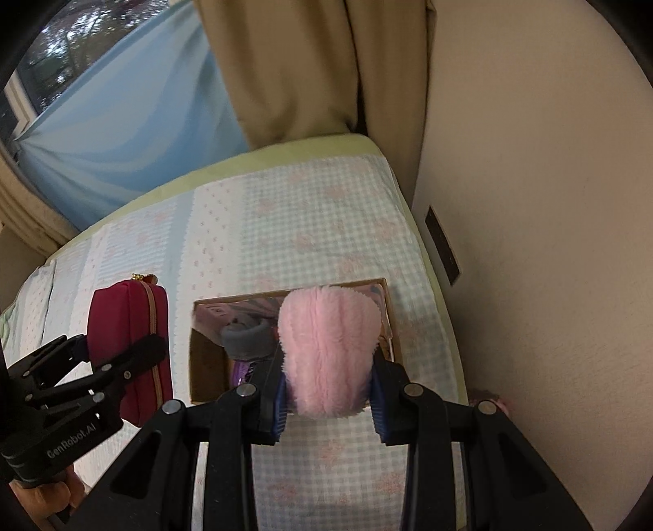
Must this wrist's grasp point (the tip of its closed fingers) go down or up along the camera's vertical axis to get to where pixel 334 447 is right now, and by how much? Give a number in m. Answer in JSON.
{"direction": "down", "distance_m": 0.228}

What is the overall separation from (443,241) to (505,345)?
0.36m

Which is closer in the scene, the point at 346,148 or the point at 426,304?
the point at 426,304

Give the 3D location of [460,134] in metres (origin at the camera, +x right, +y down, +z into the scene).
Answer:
(0.301, -0.323, 0.442)

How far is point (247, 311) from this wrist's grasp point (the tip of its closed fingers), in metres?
0.30

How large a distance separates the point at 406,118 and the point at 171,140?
0.84 m

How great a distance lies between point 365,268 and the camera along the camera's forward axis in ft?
1.49

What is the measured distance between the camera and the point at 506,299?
41.2 cm

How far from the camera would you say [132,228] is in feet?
2.04

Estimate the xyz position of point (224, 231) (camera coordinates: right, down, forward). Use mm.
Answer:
(-241, -109, 548)

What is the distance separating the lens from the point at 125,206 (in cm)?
69.4

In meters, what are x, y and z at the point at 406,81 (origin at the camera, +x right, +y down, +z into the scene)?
(0.205, -0.505, 0.478)

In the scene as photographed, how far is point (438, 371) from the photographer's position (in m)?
0.35

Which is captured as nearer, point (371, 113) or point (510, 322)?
point (510, 322)

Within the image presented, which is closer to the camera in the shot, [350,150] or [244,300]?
[244,300]

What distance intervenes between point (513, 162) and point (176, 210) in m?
0.81

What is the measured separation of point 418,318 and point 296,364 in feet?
1.15

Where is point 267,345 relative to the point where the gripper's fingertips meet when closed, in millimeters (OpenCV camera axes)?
(-92, 67, 238)

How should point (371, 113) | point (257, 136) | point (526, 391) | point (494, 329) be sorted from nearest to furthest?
point (526, 391) → point (494, 329) → point (371, 113) → point (257, 136)

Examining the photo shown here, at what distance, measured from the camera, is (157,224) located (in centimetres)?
60.6

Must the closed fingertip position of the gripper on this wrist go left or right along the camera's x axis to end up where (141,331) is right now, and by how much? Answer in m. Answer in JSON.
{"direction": "left", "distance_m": 0.104}

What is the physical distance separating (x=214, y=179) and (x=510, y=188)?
2.422ft

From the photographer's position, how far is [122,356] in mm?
85

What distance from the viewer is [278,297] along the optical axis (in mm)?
362

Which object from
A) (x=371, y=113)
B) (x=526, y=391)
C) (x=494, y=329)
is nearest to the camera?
(x=526, y=391)

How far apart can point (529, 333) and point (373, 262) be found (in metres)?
0.34

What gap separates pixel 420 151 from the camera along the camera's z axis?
674 mm
